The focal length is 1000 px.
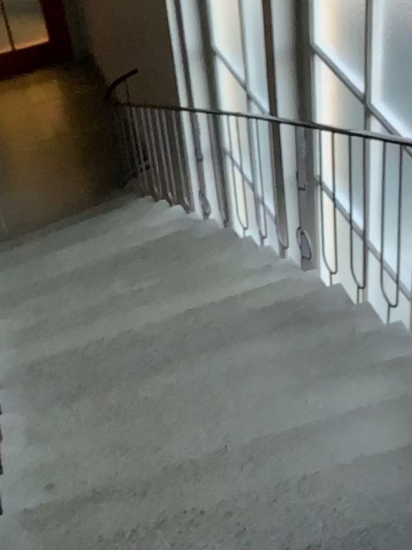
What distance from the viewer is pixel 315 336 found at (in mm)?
4087

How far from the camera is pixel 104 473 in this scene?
3198 millimetres

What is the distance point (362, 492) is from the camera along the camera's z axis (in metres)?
2.76

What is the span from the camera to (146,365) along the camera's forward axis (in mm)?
4121

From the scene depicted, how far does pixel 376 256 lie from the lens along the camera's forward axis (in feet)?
14.8

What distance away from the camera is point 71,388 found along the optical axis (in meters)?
4.04

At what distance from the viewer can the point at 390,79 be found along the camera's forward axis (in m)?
4.59
